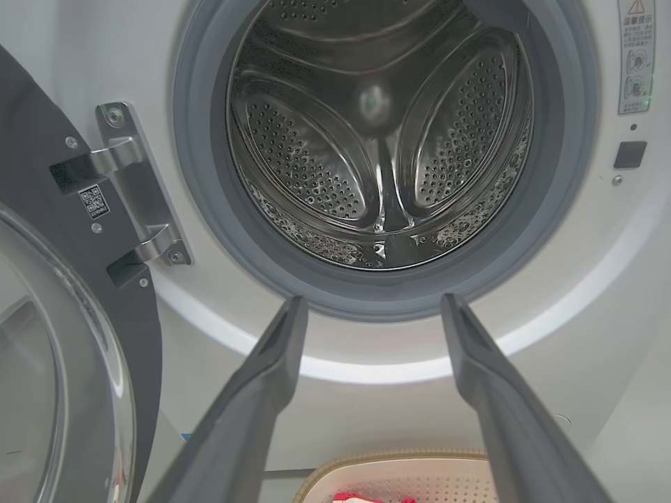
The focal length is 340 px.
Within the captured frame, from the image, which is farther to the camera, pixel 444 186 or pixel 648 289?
pixel 444 186

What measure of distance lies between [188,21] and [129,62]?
2.00 inches

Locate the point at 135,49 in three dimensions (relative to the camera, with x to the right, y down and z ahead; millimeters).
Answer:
(-133, -134, 232)

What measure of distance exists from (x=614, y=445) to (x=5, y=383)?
0.694 metres

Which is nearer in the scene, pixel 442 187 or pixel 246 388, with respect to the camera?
pixel 246 388

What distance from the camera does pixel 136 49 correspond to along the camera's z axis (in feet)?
0.760

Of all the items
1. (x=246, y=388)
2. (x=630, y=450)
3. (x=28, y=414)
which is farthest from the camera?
(x=630, y=450)

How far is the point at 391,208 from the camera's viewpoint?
1.964 feet

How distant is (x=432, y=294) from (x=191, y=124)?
249mm

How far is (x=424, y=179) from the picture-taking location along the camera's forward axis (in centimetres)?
58.0

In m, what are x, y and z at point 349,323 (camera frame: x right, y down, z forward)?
(0.014, 0.075, 0.353)

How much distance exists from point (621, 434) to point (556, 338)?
1.113ft

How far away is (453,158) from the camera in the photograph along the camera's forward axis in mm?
563

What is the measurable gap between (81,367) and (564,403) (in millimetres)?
464

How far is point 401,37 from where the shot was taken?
441 mm

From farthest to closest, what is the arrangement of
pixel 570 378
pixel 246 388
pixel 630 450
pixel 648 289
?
pixel 630 450 → pixel 570 378 → pixel 648 289 → pixel 246 388

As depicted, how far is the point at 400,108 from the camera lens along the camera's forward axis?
0.516m

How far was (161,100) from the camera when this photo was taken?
9.79 inches

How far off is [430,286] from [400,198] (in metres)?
0.288

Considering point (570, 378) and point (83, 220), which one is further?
point (570, 378)

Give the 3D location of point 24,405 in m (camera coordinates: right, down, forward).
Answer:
(-0.166, 0.082, 0.190)

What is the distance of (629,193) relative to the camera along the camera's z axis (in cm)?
25.6

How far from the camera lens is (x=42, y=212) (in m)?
0.196
